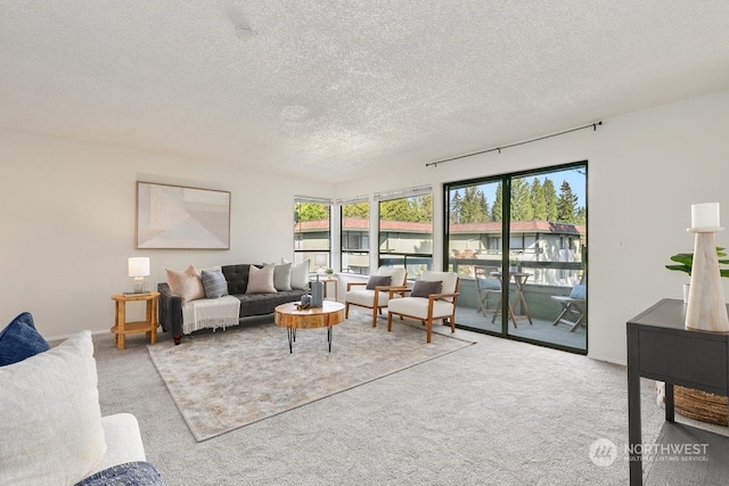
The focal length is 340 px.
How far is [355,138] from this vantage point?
13.9 ft

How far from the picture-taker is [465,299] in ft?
16.9

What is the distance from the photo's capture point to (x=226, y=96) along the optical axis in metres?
3.07

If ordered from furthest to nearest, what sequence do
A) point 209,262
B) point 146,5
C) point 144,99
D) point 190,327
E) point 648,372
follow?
point 209,262 > point 190,327 > point 144,99 > point 146,5 > point 648,372

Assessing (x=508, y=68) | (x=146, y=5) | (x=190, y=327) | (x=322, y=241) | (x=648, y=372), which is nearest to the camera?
(x=648, y=372)

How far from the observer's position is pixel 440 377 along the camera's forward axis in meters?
3.11

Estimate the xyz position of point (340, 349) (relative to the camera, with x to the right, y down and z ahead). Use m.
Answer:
(-0.28, 1.22, 3.85)

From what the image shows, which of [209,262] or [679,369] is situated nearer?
[679,369]

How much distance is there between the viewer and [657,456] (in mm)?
1898

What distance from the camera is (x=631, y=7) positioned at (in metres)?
1.91

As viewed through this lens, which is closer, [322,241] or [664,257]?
[664,257]

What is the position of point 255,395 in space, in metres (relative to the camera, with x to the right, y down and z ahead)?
(-0.87, 1.23, 2.71)

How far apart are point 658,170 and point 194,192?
19.2 ft

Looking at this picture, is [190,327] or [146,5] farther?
[190,327]

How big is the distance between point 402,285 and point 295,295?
5.59 feet

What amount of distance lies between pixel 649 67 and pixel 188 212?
562cm

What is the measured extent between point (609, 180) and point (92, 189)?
6.28 m

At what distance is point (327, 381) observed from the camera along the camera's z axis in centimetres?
298

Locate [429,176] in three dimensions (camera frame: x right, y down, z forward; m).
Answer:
(1.06, -1.07, 5.46)

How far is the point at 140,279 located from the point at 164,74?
9.10ft

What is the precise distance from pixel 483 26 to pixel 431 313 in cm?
309

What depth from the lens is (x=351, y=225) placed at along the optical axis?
7.12 metres

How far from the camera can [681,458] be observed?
6.06 ft
